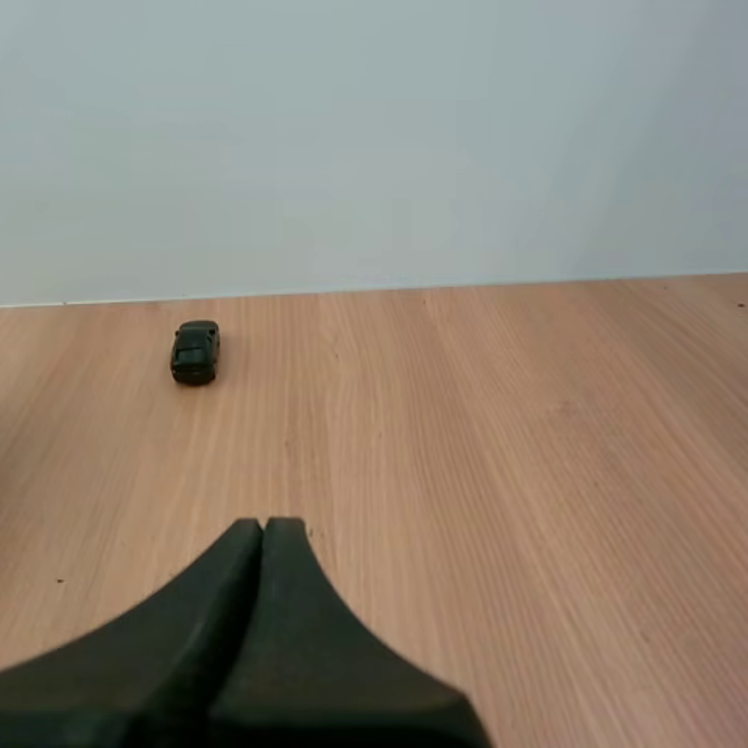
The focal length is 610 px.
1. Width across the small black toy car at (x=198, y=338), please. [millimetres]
about 29 millimetres
